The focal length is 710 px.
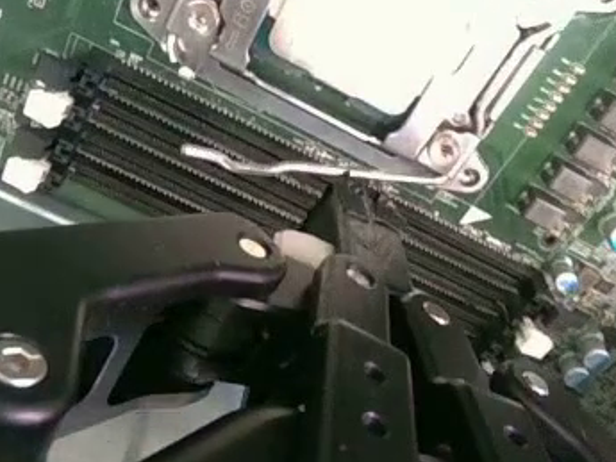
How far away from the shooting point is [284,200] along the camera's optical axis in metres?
0.20

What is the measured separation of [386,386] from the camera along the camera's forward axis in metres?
0.09

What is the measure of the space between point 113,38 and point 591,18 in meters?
0.12

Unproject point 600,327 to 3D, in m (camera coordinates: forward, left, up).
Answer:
(0.220, -0.091, -0.030)

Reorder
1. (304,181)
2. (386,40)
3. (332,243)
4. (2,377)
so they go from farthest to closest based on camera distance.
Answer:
1. (304,181)
2. (386,40)
3. (332,243)
4. (2,377)

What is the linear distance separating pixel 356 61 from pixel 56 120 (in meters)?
0.07

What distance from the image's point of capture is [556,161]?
19.0 cm

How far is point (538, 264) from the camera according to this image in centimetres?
20.9

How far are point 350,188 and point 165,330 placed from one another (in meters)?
0.06

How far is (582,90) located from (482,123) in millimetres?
26

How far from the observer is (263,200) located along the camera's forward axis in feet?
0.65

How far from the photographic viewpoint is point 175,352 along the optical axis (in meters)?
0.11

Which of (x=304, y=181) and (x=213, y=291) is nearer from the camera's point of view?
(x=213, y=291)

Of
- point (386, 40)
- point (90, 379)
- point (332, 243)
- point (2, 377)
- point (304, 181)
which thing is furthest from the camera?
point (304, 181)

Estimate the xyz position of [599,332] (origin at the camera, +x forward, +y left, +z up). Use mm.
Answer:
(221, -91, -32)

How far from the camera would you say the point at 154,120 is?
0.19 m

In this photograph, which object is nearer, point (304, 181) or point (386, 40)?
point (386, 40)

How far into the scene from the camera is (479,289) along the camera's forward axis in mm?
211

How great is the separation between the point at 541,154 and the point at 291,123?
67mm

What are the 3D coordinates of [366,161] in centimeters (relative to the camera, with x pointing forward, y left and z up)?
(19.3, -1.6, 1.9)

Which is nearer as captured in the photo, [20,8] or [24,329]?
[24,329]

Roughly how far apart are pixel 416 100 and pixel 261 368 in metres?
0.09

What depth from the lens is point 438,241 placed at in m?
0.20
